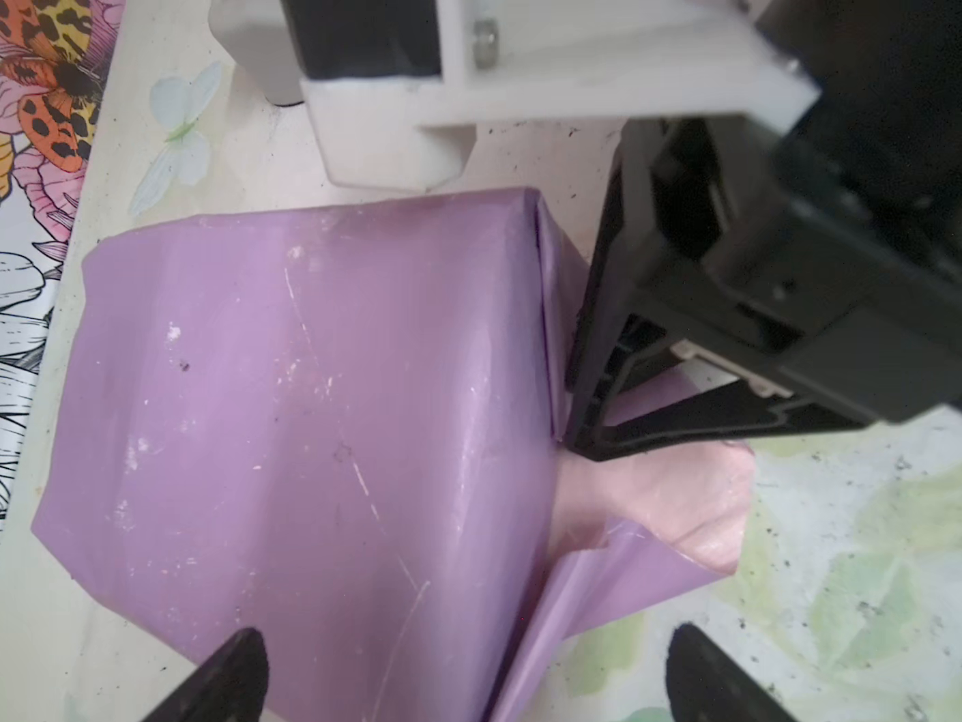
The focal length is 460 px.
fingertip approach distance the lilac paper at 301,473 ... 46mm
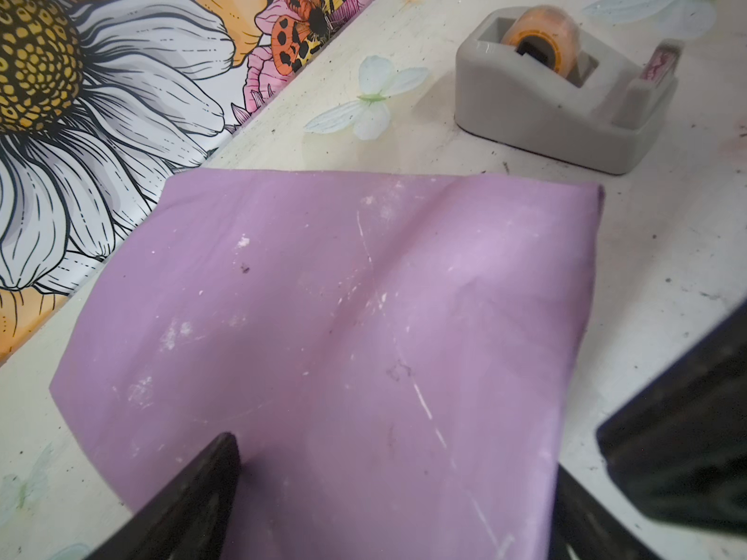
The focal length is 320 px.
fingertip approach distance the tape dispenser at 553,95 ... 136mm
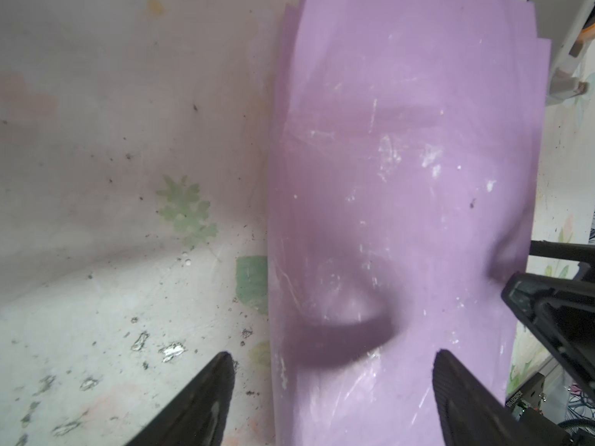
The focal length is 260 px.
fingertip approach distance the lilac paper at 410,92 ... 31mm
